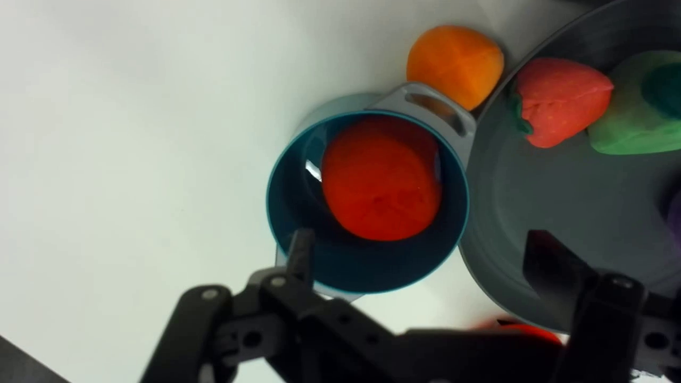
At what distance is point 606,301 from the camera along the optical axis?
9.9 centimetres

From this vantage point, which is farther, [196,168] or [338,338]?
[196,168]

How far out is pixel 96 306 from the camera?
34.8 cm

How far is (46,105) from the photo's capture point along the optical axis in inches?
10.95

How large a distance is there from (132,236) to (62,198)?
0.059 meters

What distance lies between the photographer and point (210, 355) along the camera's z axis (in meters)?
0.089

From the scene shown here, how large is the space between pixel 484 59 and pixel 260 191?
0.182 meters

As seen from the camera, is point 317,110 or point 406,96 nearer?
point 406,96

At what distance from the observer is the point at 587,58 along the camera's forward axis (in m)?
0.254

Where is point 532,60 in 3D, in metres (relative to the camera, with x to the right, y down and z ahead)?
(0.118, -0.082, 0.243)

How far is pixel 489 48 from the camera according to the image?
22.7 cm

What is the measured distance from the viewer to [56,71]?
0.884ft

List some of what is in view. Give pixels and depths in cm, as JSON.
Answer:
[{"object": "blue pot", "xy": [367, 274], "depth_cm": 24.9}, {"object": "strawberry", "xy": [564, 98], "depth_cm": 22.2}, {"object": "round orange-red toy", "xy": [383, 181], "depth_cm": 21.9}, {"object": "gray plate", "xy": [537, 197], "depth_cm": 29.5}]

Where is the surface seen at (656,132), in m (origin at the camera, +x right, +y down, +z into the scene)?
(0.169, -0.033, 0.210)

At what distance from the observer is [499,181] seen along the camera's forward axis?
28.7 centimetres

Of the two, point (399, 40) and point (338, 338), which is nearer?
point (338, 338)

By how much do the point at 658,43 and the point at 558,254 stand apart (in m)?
0.208

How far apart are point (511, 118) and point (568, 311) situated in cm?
17.1
